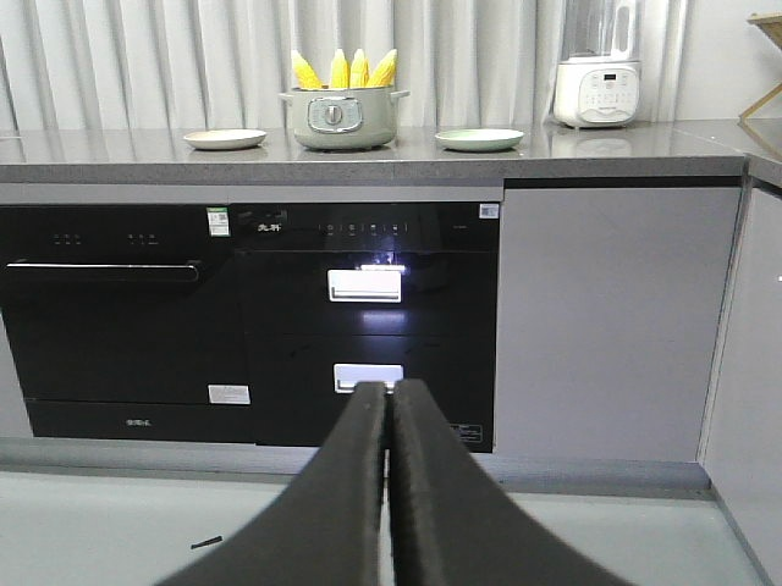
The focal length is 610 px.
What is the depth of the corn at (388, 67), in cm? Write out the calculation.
Actual size: about 8.2 cm
Endpoints: (376, 86), (396, 56)
Size in the image = sqrt((396 - 376)^2 + (86 - 56)^2) = 36 px
Depth = focal length * actual size / size in the image = 610 * 8.2 / 36 = 138.9 cm
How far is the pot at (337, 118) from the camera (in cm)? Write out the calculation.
Actual size: about 23.3 cm
Endpoints: (291, 119), (395, 117)
Size in the image = sqrt((395 - 291)^2 + (119 - 117)^2) = 104 px
Depth = focal length * actual size / size in the image = 610 * 23.3 / 104 = 136.7 cm
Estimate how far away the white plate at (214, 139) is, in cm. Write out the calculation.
Actual size: about 17.8 cm
Endpoints: (185, 139), (263, 139)
Size in the image = 263 - 185 = 78 px
Depth = focal length * actual size / size in the image = 610 * 17.8 / 78 = 139.2 cm
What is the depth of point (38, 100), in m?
1.949
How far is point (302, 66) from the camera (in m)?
1.400
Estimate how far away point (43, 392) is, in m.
1.529
